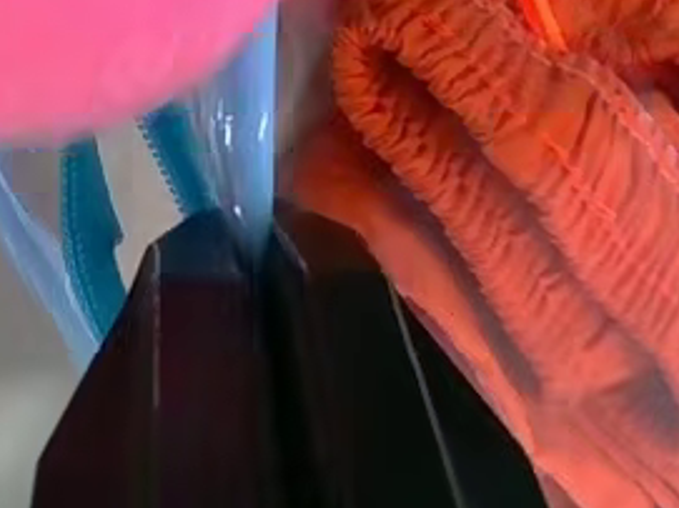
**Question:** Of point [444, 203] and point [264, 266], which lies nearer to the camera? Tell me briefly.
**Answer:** Of point [444, 203] and point [264, 266], nearest the camera position is point [264, 266].

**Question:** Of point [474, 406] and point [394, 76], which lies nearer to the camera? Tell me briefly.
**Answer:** Of point [474, 406] and point [394, 76], nearest the camera position is point [474, 406].

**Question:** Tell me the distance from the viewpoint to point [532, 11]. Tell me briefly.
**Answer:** In camera coordinates, point [532, 11] has a depth of 5.1 inches.

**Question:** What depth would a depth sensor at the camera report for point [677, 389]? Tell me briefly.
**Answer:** From the viewpoint of this photo, point [677, 389] is 5.3 inches away.

